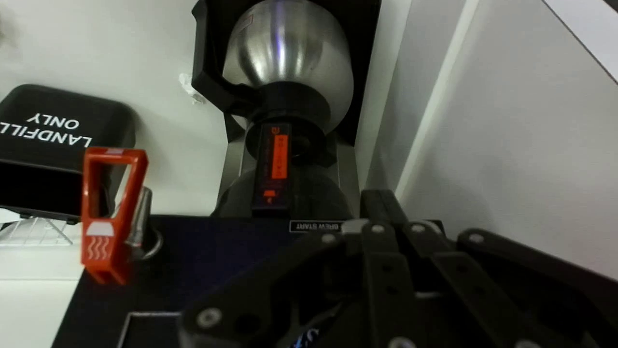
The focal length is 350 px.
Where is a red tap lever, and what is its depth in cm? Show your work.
Location: (106, 252)
Edge pixels: (106, 282), (117, 148)
Size in pixels = √((117 - 106)² + (282 - 148)²) = 134 px
True size ≈ 6.4 cm
Depth = focal length · true size / size in pixels = 350 · 6.4 / 134 = 16.7 cm
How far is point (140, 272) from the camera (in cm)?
19.6
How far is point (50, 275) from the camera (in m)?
0.742
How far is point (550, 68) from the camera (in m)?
0.228
